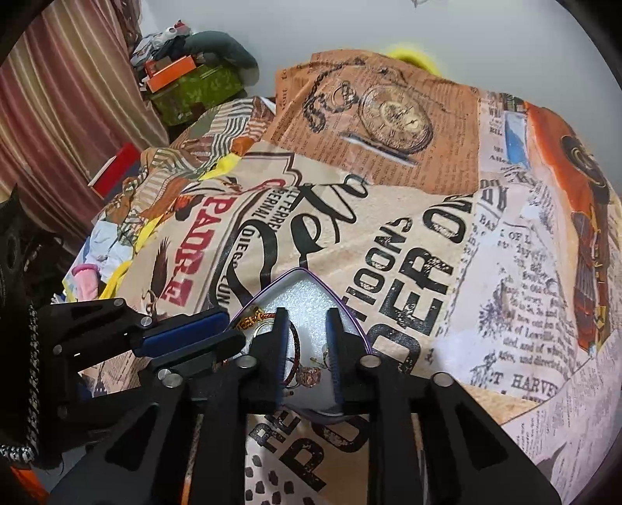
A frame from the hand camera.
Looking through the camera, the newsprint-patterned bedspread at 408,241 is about 6.9 in away.
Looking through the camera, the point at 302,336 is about 5.6 in away.
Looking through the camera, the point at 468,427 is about 1.8 in away.
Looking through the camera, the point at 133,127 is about 44.1 in away.
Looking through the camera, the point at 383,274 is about 6.7 in away.
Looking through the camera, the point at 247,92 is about 53.0 in away.
